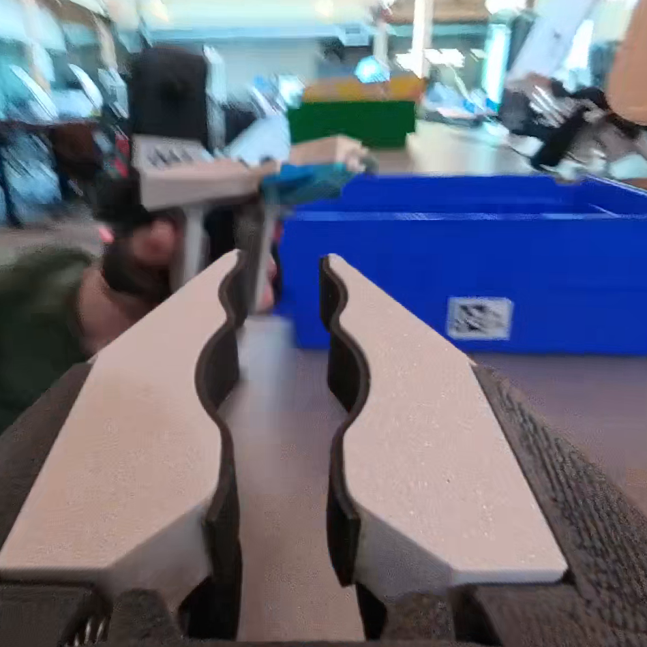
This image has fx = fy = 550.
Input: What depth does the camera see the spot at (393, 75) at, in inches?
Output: About 45.0in.
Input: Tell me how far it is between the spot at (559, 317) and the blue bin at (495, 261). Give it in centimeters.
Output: About 6.5cm.
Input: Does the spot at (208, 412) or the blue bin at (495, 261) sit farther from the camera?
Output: The blue bin at (495, 261).
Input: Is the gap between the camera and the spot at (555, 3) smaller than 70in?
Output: Yes.
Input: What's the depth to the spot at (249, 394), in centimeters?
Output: About 35.2cm.
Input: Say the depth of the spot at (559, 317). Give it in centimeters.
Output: About 39.8cm.
